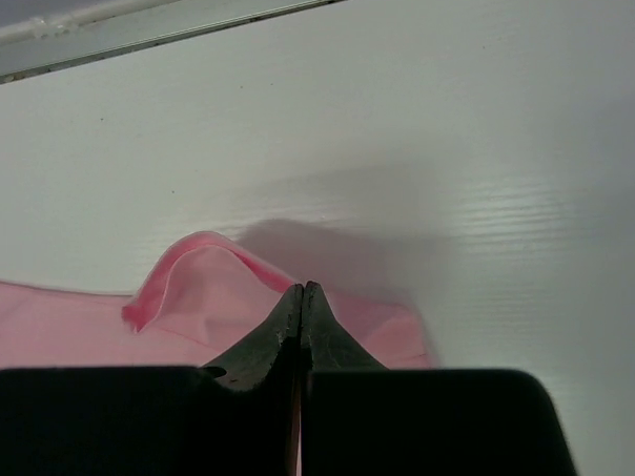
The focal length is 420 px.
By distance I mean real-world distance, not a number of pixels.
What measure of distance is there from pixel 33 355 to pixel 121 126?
179 mm

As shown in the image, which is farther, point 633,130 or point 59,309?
point 59,309

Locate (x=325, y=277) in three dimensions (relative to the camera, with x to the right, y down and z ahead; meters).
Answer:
(0.004, 0.023, 0.237)

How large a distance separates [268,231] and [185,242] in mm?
48

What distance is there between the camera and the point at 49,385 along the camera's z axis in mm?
33

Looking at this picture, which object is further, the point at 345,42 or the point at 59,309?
the point at 59,309

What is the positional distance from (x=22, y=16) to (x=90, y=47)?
4.5 centimetres

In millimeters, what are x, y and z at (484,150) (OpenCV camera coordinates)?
(86, -45, 214)

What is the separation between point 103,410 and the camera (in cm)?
3.1

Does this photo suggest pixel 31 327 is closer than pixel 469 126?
No

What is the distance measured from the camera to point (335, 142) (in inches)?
9.17

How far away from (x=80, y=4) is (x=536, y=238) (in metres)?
0.300

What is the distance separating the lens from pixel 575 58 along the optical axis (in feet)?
0.659

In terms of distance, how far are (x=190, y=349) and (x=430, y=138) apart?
0.625ft

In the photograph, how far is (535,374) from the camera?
212 mm

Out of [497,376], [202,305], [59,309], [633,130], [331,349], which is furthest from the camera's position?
[59,309]

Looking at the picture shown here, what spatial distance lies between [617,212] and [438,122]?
98 millimetres

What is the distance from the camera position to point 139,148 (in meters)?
0.266

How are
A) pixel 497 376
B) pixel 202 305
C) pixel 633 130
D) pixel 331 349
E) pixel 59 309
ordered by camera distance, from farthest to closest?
pixel 59 309, pixel 202 305, pixel 633 130, pixel 331 349, pixel 497 376

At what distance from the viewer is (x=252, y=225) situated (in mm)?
248

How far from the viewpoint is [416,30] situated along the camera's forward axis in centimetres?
21.9

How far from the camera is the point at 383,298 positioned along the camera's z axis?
0.229m

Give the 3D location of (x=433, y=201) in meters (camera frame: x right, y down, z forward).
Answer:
(0.062, -0.020, 0.221)
